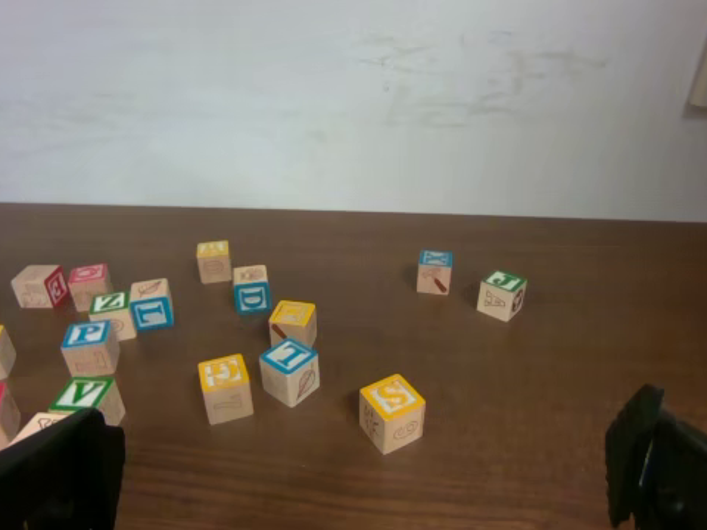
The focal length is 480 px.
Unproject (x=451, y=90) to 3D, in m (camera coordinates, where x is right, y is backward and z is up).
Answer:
(0.116, -0.565, 0.206)

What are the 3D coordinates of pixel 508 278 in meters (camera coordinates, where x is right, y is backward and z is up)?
(0.141, -0.436, -0.013)

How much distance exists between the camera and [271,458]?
299 mm

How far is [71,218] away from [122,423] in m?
0.408

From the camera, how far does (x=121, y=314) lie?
1.277 ft

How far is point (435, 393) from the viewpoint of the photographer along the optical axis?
35.0 cm

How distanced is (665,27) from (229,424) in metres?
0.595

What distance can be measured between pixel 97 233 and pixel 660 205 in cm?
71.4

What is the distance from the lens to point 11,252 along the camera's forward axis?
538 mm

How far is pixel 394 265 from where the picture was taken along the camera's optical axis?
517 mm

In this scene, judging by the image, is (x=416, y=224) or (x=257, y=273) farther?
(x=416, y=224)

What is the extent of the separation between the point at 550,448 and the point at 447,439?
6.5 centimetres

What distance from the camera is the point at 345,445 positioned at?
12.15 inches

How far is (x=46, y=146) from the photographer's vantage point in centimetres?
62.5

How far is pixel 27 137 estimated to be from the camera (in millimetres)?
620

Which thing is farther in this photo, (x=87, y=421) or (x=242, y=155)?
(x=242, y=155)

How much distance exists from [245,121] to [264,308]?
0.901ft

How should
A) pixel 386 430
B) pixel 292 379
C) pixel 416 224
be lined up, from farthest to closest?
pixel 416 224
pixel 292 379
pixel 386 430

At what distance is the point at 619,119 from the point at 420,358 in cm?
40.7

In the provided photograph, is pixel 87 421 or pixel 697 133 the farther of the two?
pixel 697 133

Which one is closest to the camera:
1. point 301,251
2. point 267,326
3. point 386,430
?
point 386,430

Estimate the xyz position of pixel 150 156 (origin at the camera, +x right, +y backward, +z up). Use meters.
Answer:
(-0.268, -0.624, 0.143)

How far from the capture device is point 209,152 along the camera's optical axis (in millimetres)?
618
